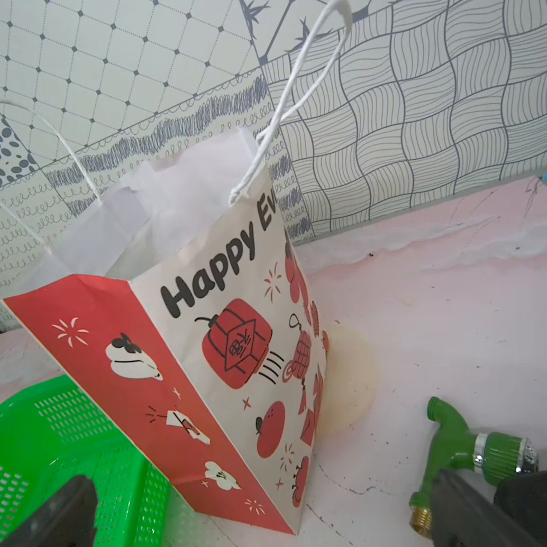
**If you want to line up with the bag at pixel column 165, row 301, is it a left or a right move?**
left

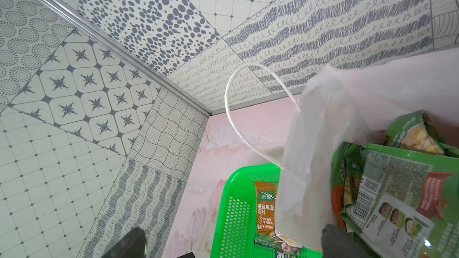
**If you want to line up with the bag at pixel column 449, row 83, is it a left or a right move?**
right

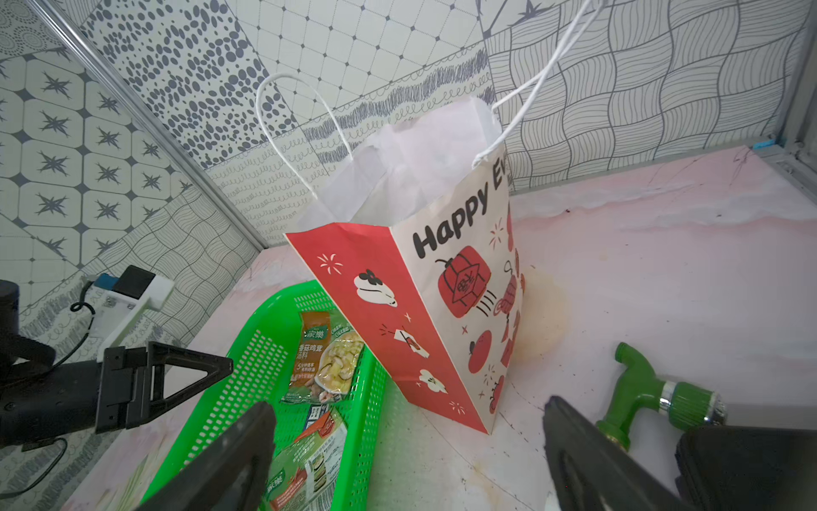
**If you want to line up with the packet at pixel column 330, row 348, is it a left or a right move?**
left

